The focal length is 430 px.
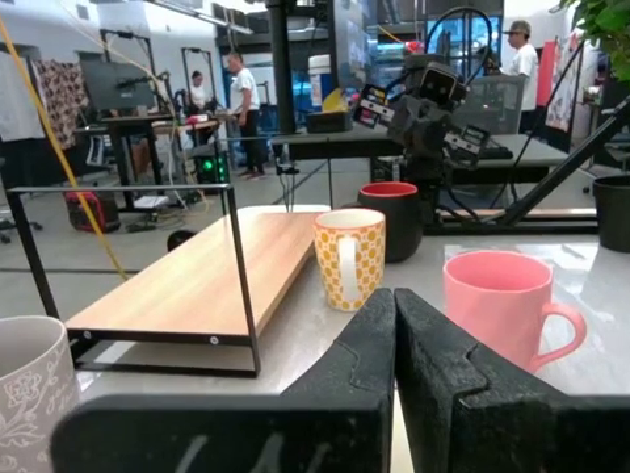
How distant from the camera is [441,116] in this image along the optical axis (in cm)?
54.0

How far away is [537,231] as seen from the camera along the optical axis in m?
0.702

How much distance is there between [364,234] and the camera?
477mm

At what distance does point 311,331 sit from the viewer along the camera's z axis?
0.468 m

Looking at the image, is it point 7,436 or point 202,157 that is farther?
point 202,157

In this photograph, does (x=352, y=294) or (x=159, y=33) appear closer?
(x=352, y=294)

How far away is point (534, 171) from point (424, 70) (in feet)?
1.358

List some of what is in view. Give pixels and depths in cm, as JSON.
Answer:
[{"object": "table", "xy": [471, 344], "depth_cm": 7.3}]

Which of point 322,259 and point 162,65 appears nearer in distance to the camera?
point 322,259

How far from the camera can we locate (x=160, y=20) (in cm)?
476.5

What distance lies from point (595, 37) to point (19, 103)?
4.650 m

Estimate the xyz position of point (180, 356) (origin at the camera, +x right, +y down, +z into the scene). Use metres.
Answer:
(-0.135, 0.122, 0.445)

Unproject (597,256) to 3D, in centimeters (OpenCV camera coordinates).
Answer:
(41.4, 3.0, 58.1)

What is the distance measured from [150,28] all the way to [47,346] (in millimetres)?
5169

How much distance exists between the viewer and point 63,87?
3.812 meters

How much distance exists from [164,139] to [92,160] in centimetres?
63.7

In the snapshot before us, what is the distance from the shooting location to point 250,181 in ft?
14.357

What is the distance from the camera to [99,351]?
0.467 meters
